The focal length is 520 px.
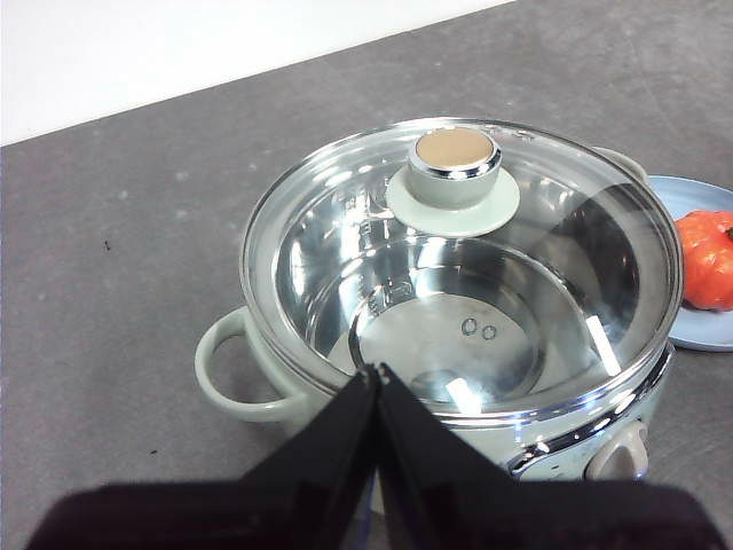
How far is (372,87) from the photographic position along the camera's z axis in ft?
2.38

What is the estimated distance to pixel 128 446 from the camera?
0.37 meters

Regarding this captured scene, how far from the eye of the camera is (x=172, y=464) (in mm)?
360

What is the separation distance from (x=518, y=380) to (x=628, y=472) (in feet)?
0.36

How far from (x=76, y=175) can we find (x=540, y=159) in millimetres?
533

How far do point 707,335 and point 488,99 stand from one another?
411 millimetres

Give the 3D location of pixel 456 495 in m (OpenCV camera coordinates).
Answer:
(0.009, 0.023, 0.056)

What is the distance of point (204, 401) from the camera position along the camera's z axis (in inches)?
15.44

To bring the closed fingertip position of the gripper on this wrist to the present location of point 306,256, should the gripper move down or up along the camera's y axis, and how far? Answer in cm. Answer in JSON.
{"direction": "up", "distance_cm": 4.0}

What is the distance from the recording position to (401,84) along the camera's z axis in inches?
28.62

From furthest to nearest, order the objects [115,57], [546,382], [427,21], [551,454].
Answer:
[427,21], [115,57], [546,382], [551,454]

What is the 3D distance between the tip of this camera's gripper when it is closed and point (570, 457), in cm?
14.7

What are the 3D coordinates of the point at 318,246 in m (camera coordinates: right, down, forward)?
(-0.038, -0.020, 0.353)

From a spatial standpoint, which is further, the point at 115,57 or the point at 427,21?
the point at 427,21

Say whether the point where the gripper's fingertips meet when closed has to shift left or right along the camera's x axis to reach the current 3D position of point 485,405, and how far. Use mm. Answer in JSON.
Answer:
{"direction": "right", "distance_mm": 47}

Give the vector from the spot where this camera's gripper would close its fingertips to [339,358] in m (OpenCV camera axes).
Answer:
(-0.026, 0.032, 0.242)

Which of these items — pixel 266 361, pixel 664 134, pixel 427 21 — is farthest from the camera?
pixel 427 21

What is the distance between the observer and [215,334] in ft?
0.92

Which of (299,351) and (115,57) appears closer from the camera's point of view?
(299,351)

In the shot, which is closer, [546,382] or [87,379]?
[546,382]

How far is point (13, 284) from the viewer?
49.2cm

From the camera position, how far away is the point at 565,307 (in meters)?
0.36

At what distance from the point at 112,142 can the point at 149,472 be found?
0.46 metres

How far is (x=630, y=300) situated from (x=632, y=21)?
748 mm

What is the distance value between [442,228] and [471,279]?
16.4 centimetres

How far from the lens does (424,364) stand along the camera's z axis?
37.8 cm

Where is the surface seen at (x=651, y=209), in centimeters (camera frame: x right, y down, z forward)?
(16.2, -3.9, 30.6)
